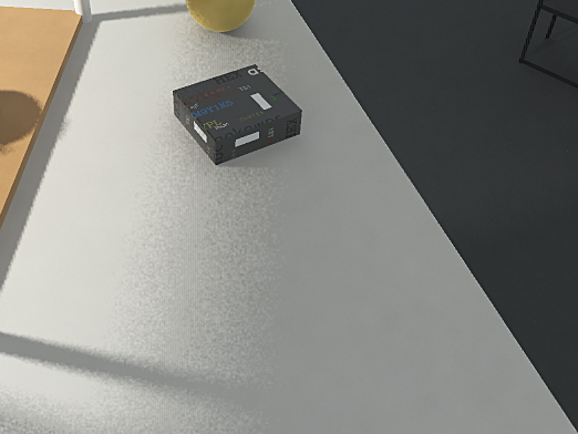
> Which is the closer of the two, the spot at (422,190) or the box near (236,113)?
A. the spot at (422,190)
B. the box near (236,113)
B. the box near (236,113)
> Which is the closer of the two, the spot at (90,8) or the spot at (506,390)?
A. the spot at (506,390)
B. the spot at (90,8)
A. the spot at (506,390)
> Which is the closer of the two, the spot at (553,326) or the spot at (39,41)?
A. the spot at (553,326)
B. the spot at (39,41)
B. the spot at (39,41)
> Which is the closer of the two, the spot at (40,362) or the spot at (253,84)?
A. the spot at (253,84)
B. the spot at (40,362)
B. the spot at (40,362)
